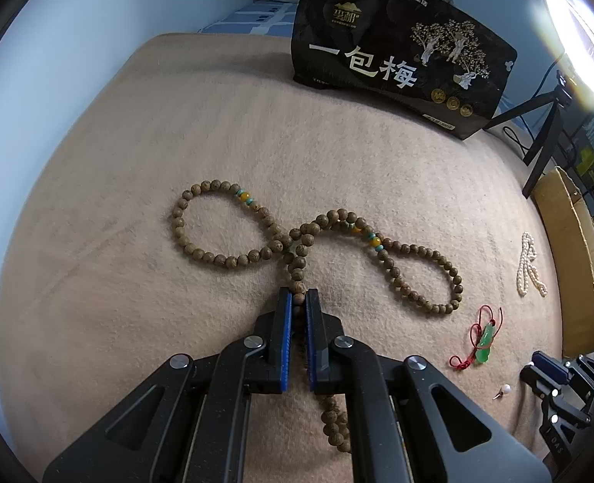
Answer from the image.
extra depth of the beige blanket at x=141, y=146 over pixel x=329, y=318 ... 55 mm
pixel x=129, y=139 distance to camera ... 155 mm
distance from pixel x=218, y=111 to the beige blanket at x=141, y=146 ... 73 mm
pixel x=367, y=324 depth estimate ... 123 mm
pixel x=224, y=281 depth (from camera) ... 122 mm
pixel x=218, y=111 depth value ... 178 mm
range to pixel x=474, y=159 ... 209 mm
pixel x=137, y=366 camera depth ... 95 mm
